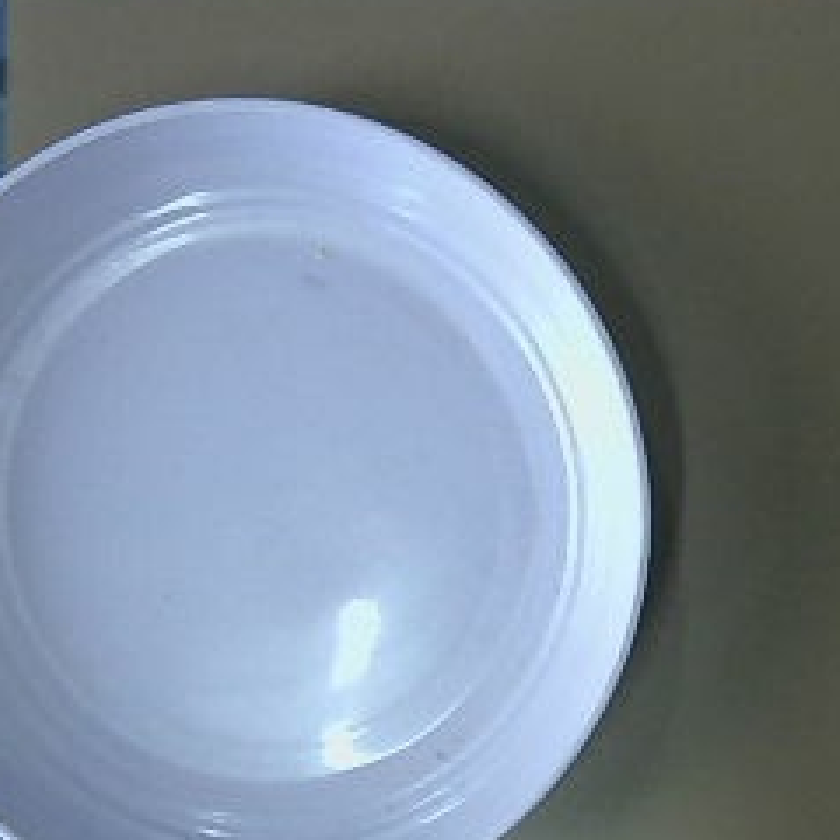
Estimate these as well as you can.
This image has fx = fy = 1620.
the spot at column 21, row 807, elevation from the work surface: 2.0 centimeters.
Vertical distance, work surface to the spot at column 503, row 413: 0.0 centimeters.
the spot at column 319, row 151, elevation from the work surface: 1.8 centimeters.
